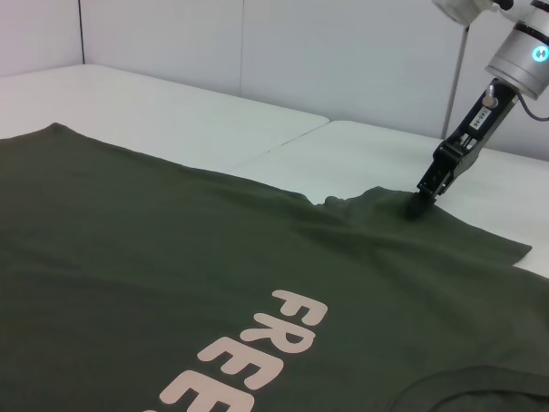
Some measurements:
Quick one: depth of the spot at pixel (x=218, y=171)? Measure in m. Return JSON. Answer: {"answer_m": 0.667}
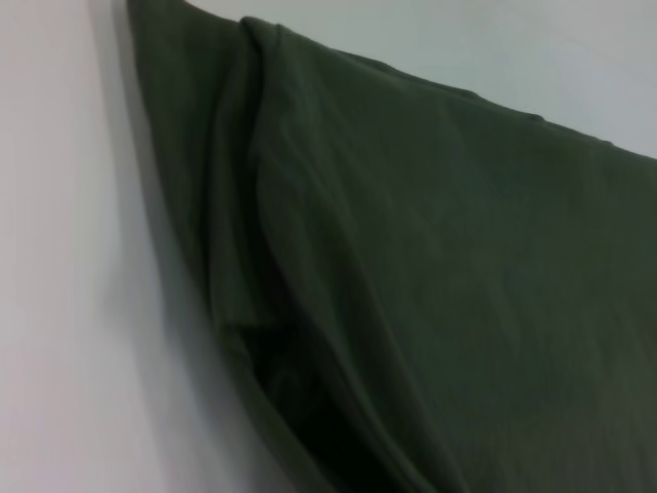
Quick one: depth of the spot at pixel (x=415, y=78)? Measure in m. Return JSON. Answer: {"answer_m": 0.337}
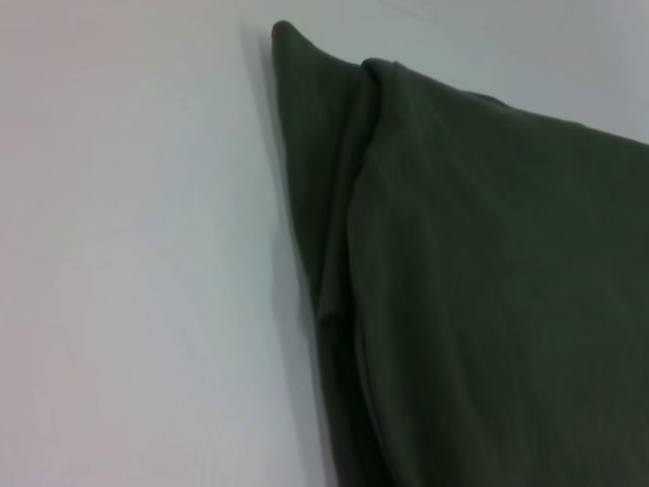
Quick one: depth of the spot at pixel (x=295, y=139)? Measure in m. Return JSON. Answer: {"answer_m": 0.257}
